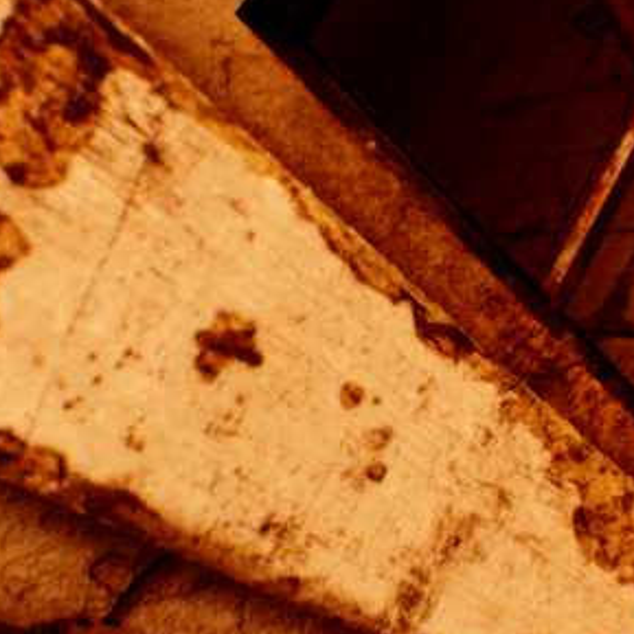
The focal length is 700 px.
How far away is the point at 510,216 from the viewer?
156 inches

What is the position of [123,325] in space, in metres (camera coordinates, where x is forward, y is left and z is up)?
(0.71, 0.17, -0.01)

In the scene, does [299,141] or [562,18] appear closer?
[299,141]

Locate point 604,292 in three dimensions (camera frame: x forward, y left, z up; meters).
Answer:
(3.02, -1.30, 0.11)

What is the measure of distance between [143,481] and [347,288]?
0.30 meters

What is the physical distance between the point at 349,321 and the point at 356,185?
0.98ft

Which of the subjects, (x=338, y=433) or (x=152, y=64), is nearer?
(x=152, y=64)

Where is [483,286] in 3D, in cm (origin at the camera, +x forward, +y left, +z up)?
(117, -29, 5)

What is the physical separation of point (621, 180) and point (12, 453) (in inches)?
49.5

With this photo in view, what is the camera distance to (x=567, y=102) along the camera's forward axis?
4.21 metres

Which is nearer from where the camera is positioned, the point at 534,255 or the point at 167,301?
the point at 167,301

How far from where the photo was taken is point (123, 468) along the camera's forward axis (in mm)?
715

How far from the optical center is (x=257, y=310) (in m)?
0.77

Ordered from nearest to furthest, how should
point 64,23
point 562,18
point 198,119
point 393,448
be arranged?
1. point 64,23
2. point 198,119
3. point 393,448
4. point 562,18

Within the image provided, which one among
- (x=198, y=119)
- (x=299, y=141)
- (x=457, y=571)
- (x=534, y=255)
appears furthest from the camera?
(x=534, y=255)

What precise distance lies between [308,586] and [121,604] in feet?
0.86

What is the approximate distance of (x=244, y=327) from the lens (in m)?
0.76

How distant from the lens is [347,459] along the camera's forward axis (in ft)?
2.72

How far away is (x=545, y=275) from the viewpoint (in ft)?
11.2

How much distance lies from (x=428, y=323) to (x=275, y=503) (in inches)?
11.2

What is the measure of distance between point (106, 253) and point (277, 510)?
323 millimetres

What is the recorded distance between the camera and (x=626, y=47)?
144cm

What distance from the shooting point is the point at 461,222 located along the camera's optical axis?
121 cm
